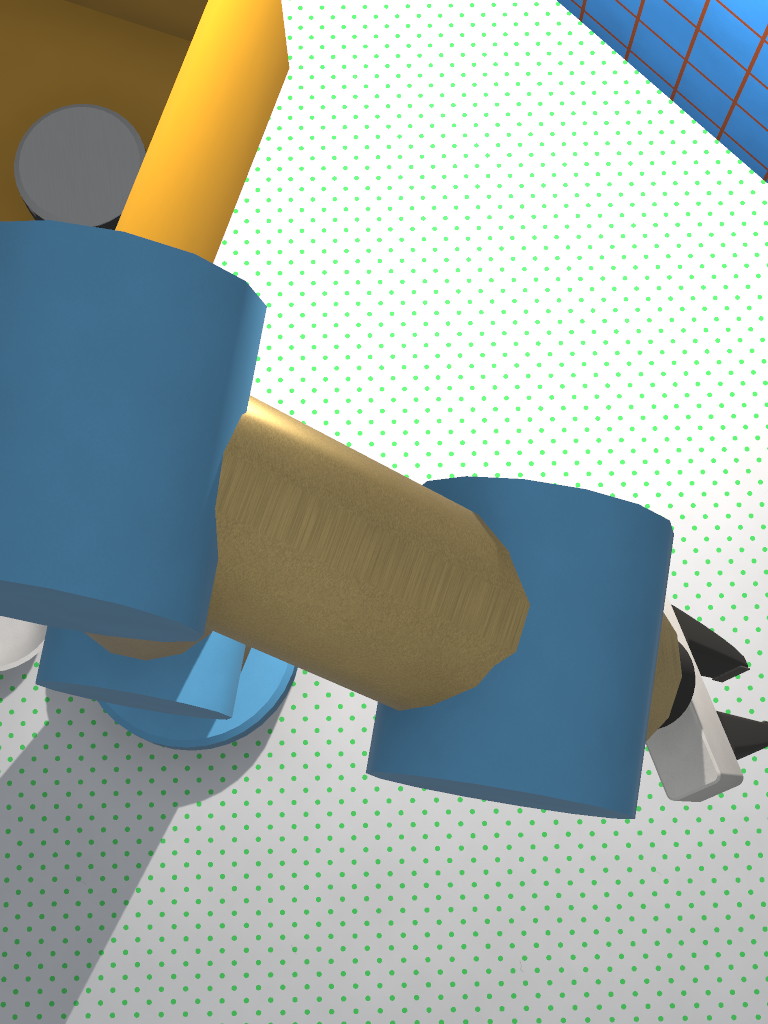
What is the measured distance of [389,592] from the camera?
0.569 meters

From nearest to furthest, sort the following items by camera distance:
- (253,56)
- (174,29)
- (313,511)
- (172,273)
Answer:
(172,273) → (313,511) → (253,56) → (174,29)

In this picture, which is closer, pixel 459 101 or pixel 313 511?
pixel 313 511

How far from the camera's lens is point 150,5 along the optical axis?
1106 mm

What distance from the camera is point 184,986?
3.324 ft

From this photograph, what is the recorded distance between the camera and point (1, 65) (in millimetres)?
1134

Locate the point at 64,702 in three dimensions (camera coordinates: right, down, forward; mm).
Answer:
(-197, 118, 1048)

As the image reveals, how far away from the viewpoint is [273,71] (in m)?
1.093

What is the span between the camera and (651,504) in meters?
1.074

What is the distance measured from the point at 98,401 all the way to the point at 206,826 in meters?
0.578

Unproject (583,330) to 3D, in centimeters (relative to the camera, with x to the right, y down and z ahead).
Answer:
(12.9, -11.7, 109.8)

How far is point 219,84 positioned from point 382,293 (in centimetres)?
19.3

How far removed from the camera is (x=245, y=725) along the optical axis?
101.2 centimetres

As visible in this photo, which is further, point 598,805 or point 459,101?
point 459,101

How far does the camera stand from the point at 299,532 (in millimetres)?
549

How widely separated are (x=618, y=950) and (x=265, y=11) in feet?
1.974

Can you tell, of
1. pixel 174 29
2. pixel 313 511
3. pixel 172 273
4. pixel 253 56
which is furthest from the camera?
pixel 174 29

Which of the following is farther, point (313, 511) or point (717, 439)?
point (717, 439)

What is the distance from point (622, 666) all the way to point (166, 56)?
2.222 feet

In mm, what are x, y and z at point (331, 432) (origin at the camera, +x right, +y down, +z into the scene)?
(-34, -51, 1084)

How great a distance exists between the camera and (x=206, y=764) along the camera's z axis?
1.040 metres

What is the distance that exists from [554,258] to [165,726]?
392mm

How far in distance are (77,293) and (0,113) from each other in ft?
2.203
